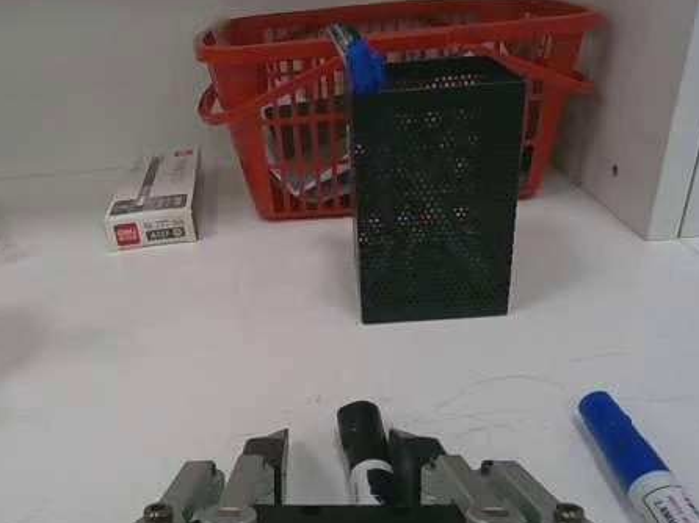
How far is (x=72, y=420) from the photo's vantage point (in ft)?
0.803

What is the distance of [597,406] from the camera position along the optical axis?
8.82 inches

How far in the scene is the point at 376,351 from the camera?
0.280 m

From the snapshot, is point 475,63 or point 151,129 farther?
point 151,129

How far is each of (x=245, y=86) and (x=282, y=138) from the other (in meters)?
0.039

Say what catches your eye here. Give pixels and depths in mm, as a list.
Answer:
- red basket (289, 63): 363 mm

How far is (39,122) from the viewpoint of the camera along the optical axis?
528 mm

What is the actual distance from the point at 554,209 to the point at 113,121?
0.371 meters

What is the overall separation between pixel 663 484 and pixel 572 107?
0.324 metres

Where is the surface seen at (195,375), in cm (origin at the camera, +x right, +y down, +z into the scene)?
(-7.0, 5.1, 27.0)

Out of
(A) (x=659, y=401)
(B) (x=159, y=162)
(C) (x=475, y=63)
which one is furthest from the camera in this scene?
(B) (x=159, y=162)

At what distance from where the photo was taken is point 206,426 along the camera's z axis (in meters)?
0.239

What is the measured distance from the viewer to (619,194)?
0.394m

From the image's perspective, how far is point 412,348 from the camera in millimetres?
280

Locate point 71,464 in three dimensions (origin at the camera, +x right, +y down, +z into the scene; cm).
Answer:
(-10.6, 7.8, 22.2)

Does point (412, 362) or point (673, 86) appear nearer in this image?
point (412, 362)

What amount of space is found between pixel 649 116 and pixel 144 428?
31.5cm

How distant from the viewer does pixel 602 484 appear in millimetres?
205
